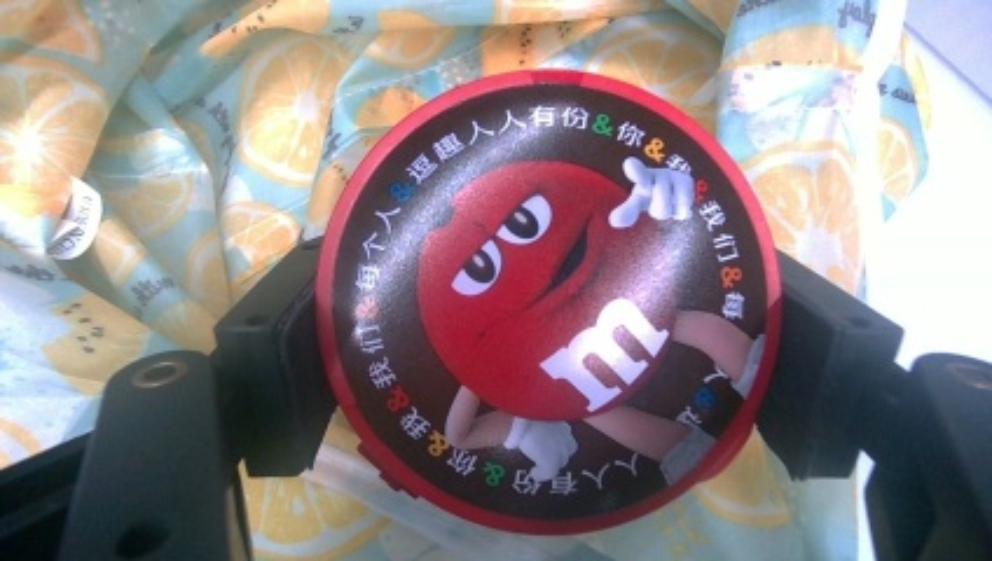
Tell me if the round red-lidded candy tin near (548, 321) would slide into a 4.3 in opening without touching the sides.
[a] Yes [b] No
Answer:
[a]
